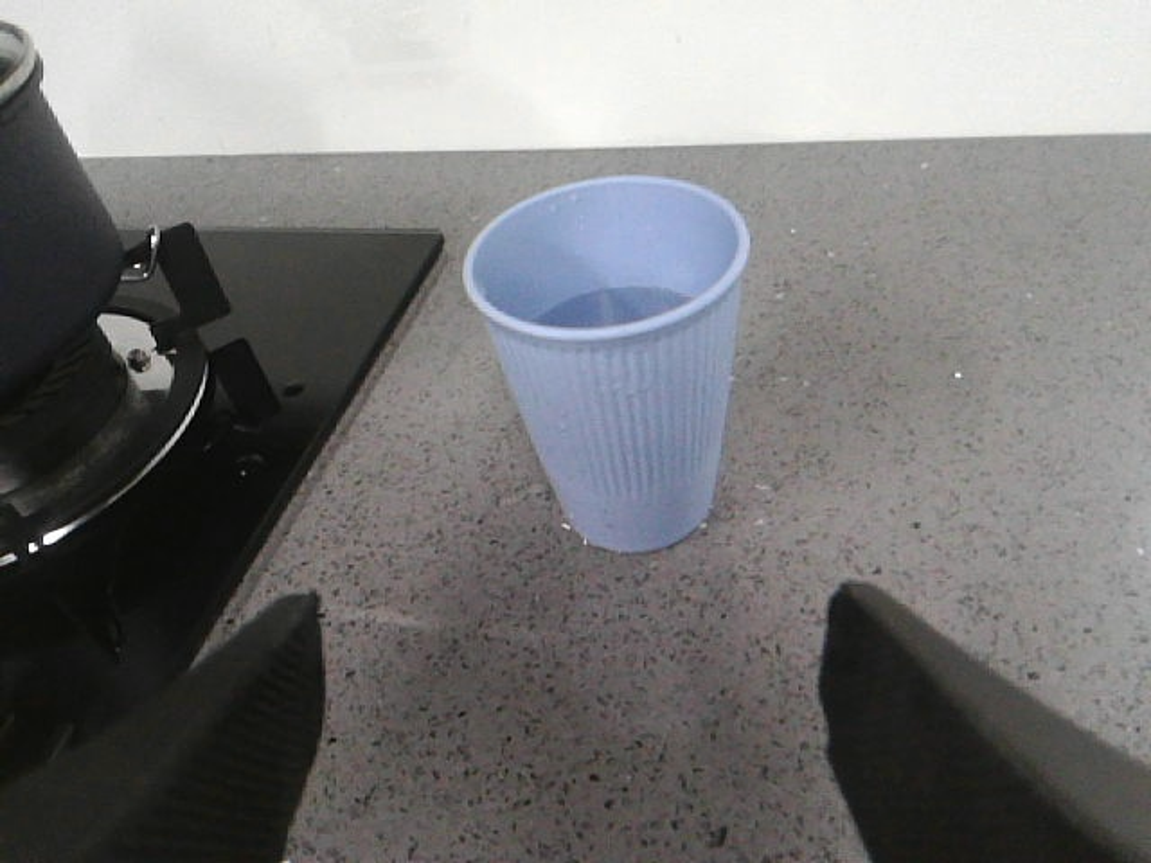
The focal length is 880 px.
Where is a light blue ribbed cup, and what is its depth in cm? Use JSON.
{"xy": [601, 283], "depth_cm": 28.1}
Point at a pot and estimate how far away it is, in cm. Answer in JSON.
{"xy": [62, 250], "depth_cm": 32.2}
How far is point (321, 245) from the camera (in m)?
0.47
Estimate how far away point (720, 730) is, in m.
0.26
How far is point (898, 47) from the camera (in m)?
0.46
